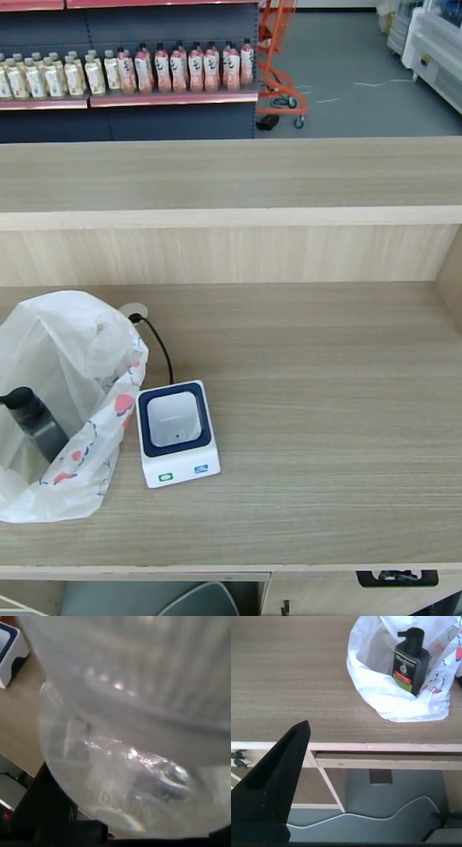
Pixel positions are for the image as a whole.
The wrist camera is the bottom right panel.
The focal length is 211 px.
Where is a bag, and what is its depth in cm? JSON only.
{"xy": [389, 686], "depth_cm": 36.0}
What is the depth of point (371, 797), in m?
1.016
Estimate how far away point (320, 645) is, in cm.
53.7
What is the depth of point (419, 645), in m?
0.351
